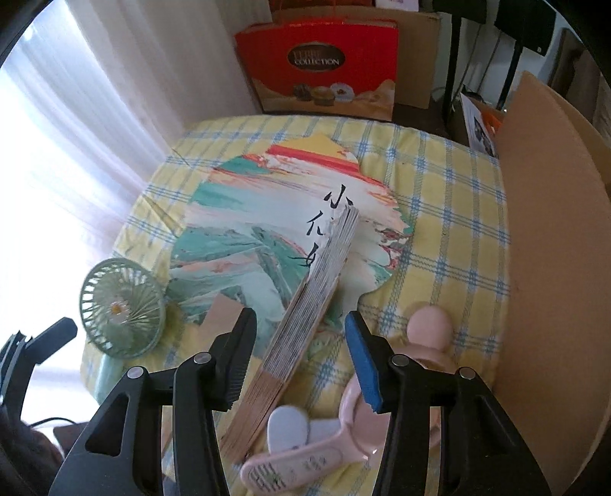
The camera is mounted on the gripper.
ok so the point at column 203, row 386 and the point at column 346, row 191, which one is further away from the camera in this shot
=> the point at column 346, row 191
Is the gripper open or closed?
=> It is open.
Does the camera see the folded fan at column 306, row 324 from a shorter distance than the painted fan at column 267, row 229?
=> yes
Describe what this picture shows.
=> A black gripper reaches over a table with a yellow and blue plaid cloth, holding a painted fan, a folded fan, a green round ribbed object and a pink handheld item, with boxes and a pale curtain around it.
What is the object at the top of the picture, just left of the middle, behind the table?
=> It is a red box with pictures of baked treats on its front.
